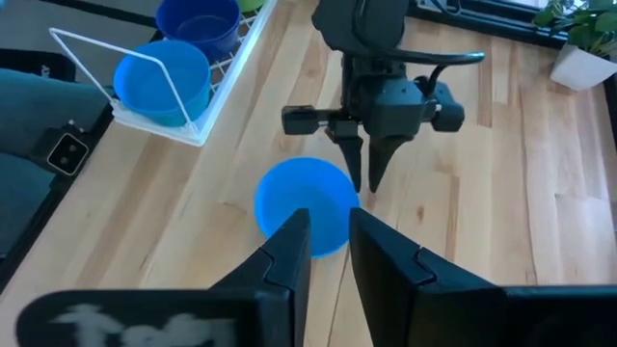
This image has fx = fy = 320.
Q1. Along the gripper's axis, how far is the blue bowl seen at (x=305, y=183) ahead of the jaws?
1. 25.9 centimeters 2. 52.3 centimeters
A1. 1

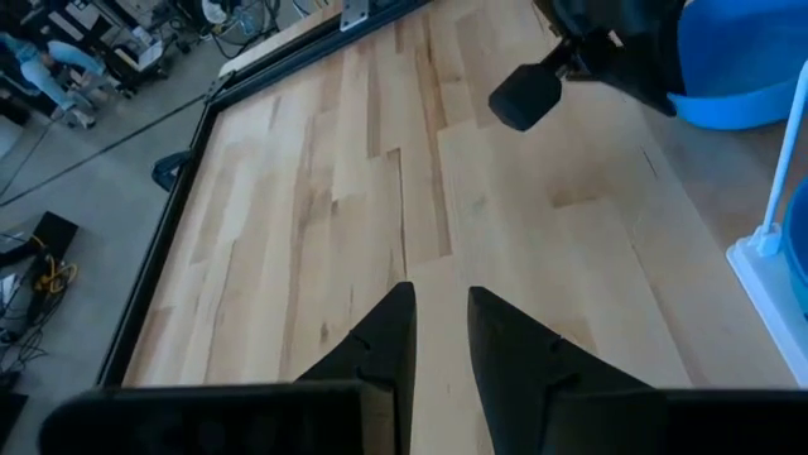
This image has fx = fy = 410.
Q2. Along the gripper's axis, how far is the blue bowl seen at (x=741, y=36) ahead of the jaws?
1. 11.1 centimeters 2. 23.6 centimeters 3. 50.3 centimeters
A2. 2

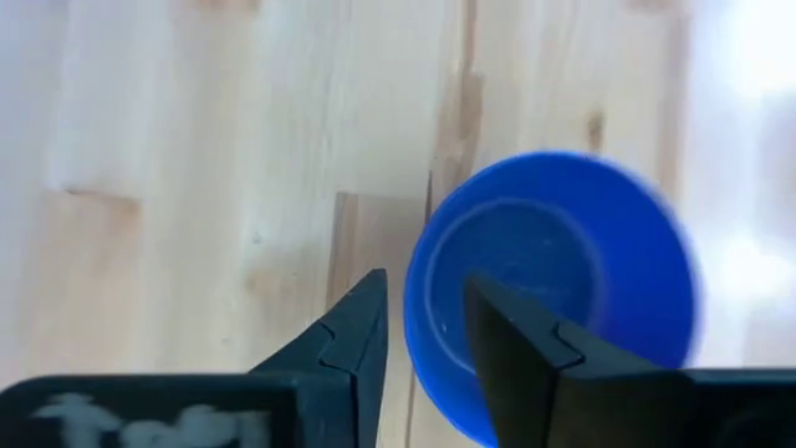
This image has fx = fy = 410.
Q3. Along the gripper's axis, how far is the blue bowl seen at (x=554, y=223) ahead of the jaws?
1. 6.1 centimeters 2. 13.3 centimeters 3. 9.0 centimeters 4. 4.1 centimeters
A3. 3

